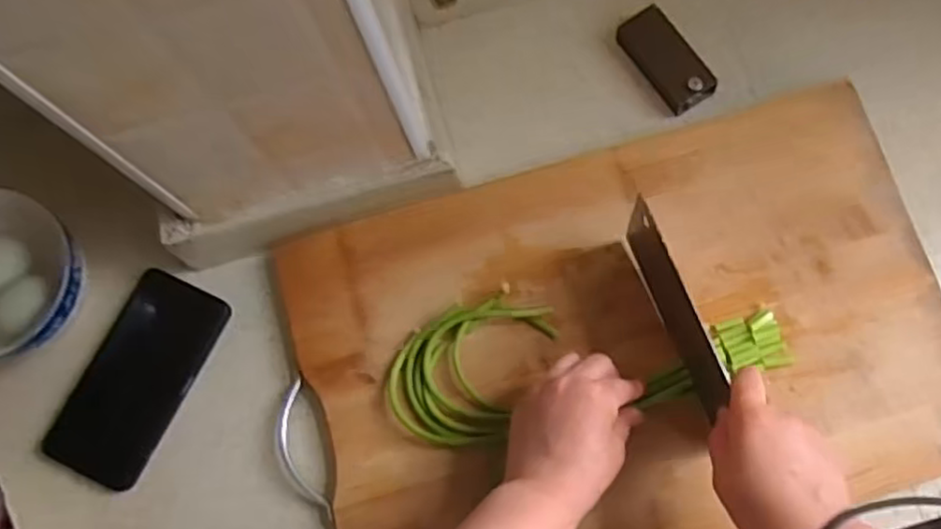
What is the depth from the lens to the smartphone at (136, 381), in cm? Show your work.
Edge pixels: (189, 283), (78, 477)
Actual size across the line of sight ≈ 17.4 cm
Size in pixels = √((189 - 78)² + (477 - 283)²) = 224 px
Focal length ≈ 700 px
Depth = focal length · actual size / size in pixels = 700 · 17.4 / 224 = 54.4 cm
